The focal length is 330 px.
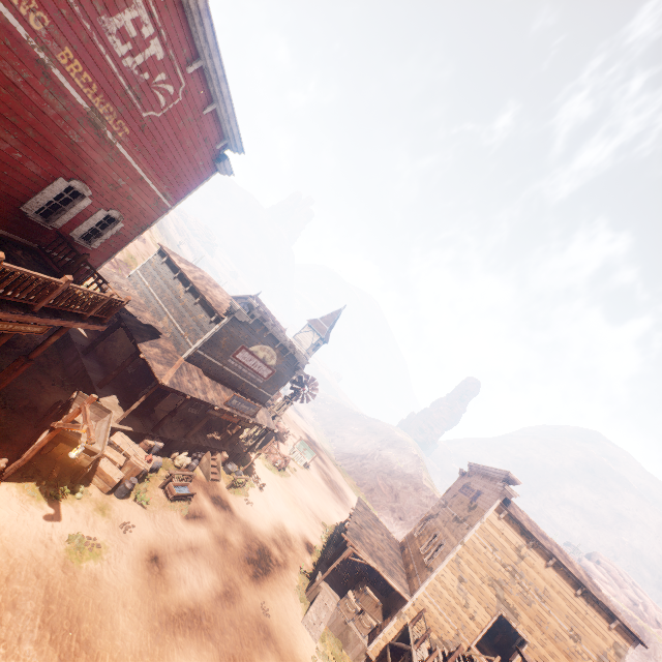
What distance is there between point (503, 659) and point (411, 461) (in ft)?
164

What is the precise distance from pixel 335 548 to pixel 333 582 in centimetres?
484

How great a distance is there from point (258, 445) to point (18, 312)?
2495 centimetres

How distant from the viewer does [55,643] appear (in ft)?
25.2

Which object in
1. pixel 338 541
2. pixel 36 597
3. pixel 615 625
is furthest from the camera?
pixel 338 541

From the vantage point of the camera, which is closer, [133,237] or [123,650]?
[123,650]

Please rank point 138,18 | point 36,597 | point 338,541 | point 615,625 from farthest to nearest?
point 338,541
point 615,625
point 36,597
point 138,18

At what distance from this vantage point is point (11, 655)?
22.8ft

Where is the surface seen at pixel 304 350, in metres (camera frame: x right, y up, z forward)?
(-3.97, -2.88, 49.84)

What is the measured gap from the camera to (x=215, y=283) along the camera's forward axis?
832 inches

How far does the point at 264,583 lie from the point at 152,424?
31.0 ft

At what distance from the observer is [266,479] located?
26812 mm

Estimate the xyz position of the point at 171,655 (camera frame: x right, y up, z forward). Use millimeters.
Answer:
(-4655, -9445, 9641)

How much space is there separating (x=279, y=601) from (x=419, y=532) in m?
12.8

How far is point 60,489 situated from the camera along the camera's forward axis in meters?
10.8

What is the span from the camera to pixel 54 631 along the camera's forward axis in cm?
785

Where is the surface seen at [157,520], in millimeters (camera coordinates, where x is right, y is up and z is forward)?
(-7001, -7670, 13375)

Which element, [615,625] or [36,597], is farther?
[615,625]

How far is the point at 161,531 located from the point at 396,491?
54.5 metres

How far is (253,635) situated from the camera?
1282 cm

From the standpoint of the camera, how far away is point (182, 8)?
8.14m

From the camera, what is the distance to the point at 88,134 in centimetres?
888

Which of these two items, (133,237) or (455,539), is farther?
(455,539)
